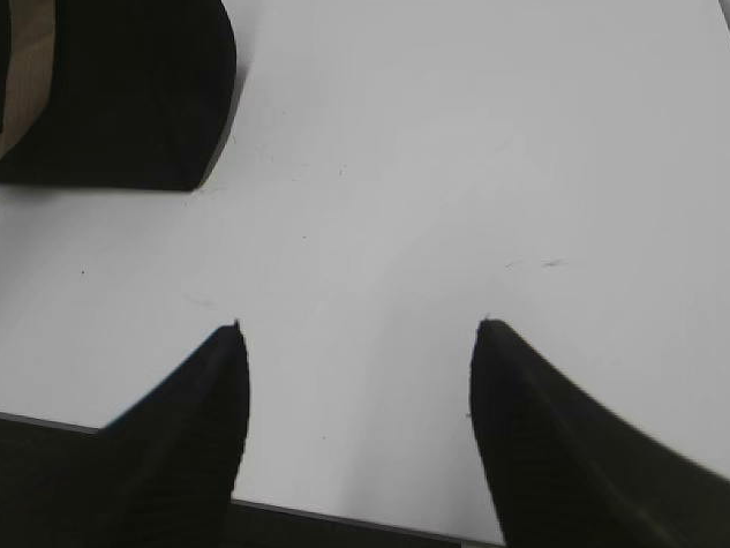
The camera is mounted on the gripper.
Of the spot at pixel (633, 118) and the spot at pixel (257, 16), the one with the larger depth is the spot at pixel (257, 16).
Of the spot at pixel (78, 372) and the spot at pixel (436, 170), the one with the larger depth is the spot at pixel (436, 170).
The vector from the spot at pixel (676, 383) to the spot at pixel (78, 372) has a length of 38.1 centimetres.
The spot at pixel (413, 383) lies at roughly 36.6 centimetres from the camera.
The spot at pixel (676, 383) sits 35.4 centimetres from the camera.
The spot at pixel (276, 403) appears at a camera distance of 36.3 centimetres.
